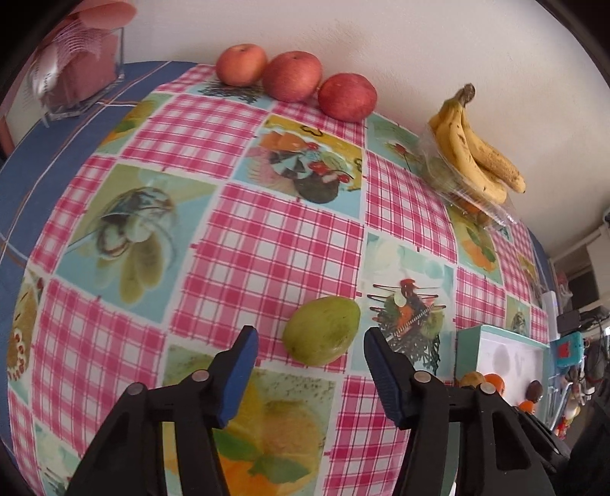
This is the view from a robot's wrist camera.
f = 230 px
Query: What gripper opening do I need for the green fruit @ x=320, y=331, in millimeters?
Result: roughly 37 millimetres
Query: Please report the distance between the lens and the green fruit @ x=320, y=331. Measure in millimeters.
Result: roughly 123 millimetres
